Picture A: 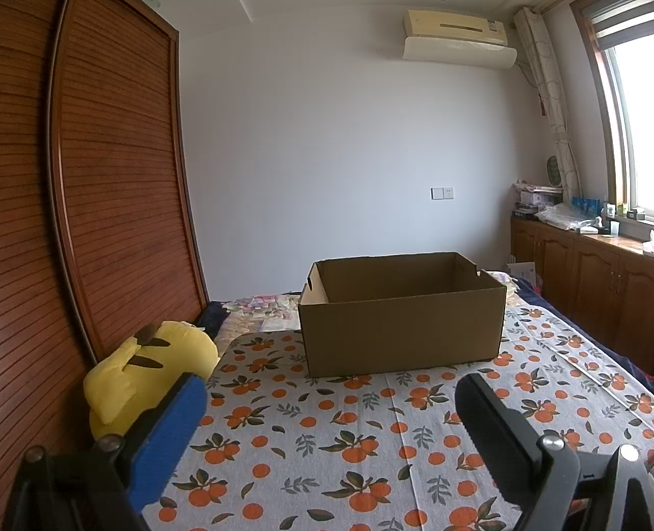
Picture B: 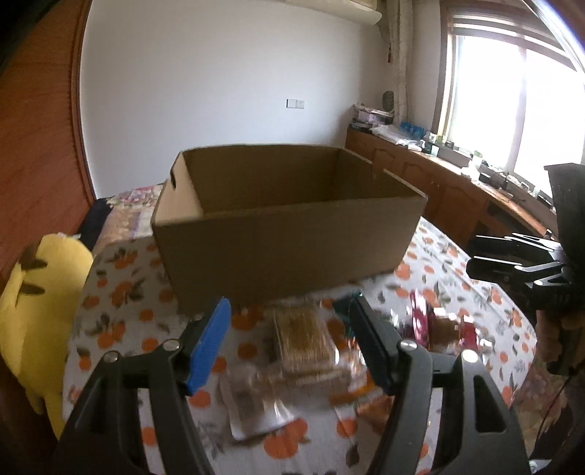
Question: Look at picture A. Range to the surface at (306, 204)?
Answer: about 2186 millimetres

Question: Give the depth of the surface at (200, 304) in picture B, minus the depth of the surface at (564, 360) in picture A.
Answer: -165 millimetres

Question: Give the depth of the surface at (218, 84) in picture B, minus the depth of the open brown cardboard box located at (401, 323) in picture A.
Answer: 1000 millimetres

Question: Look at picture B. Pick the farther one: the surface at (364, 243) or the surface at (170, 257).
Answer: the surface at (364, 243)

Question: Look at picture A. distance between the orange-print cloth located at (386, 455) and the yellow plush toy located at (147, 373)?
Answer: about 539 millimetres

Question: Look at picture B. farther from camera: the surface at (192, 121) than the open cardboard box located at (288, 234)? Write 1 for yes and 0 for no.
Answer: 1

